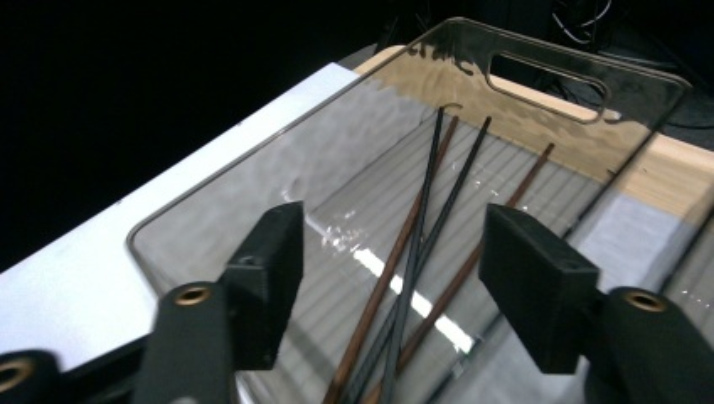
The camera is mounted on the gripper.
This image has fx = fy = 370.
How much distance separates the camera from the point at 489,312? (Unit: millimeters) About 201 mm from the camera.
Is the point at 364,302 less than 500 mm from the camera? yes
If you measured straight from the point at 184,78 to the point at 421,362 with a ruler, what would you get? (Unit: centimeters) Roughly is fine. Close to 86 cm.
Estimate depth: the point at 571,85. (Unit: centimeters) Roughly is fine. Its depth is about 127 cm.
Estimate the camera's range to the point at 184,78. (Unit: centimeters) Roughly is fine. 84 cm, roughly.
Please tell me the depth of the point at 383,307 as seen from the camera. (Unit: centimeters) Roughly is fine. 21 cm or so.
